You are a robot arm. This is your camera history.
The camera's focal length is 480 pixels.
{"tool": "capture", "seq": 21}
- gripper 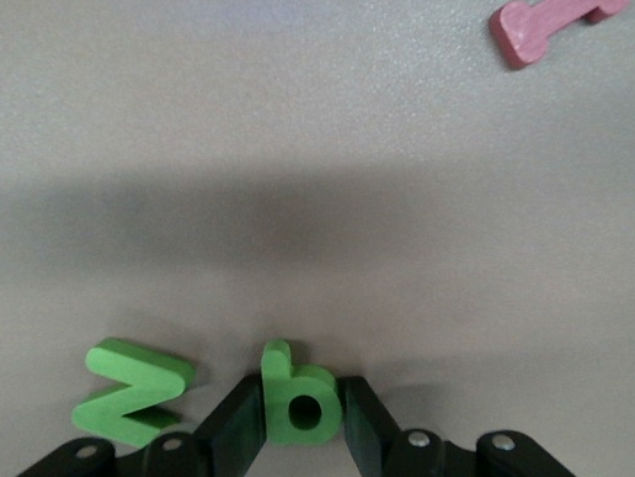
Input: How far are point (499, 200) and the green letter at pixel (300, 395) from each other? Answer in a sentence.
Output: Measured point to point, point (499, 200) and the green letter at pixel (300, 395) are 8.2 centimeters apart.
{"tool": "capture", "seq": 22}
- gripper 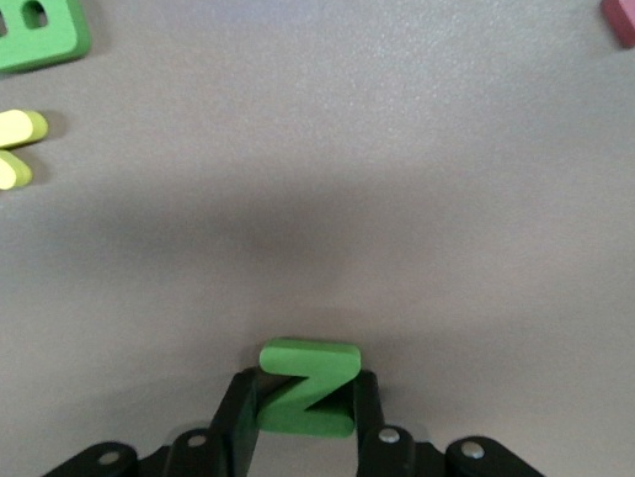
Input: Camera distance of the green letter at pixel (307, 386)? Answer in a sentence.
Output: Along the camera's viewing axis, the green letter at pixel (307, 386) is 14.9 centimeters out.
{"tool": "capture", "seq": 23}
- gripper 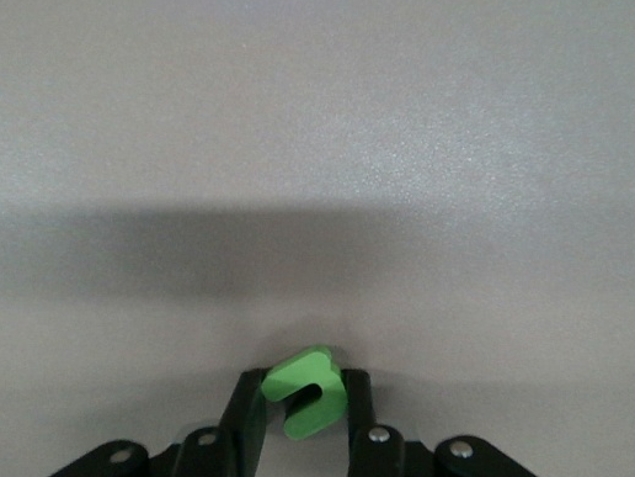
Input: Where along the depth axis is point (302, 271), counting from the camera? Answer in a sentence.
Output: From the lens, point (302, 271) is about 15.4 centimeters away.
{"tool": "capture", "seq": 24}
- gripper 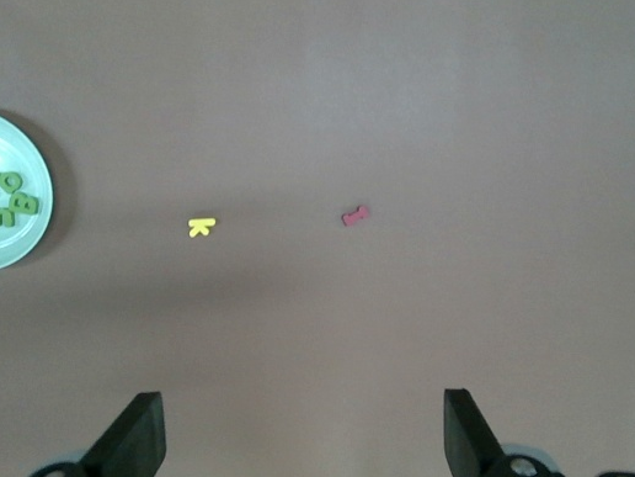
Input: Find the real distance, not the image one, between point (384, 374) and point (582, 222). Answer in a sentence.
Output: distance from point (384, 374) to point (582, 222) is roughly 35.1 centimeters
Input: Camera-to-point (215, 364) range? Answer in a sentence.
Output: The camera is separated from point (215, 364) by 66.3 centimeters.
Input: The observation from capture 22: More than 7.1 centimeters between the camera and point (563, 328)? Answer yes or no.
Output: yes
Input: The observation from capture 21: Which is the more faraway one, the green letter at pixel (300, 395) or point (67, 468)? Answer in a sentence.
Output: Of the green letter at pixel (300, 395) and point (67, 468), the one sitting further away is the green letter at pixel (300, 395).
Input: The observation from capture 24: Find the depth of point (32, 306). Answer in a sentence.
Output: As far as I can tell, point (32, 306) is 63.3 centimeters from the camera.
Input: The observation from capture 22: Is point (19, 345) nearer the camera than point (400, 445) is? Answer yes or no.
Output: no
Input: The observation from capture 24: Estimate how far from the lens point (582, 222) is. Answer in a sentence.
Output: The camera is separated from point (582, 222) by 64.9 centimeters.
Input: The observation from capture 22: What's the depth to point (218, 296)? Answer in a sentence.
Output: The distance from the camera to point (218, 296) is 15.3 centimeters.
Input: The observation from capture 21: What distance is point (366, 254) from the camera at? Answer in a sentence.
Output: Point (366, 254) has a depth from the camera of 14.3 centimeters.
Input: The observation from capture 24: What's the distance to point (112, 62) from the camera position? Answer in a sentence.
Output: The z-distance from the camera to point (112, 62) is 57.4 centimeters.
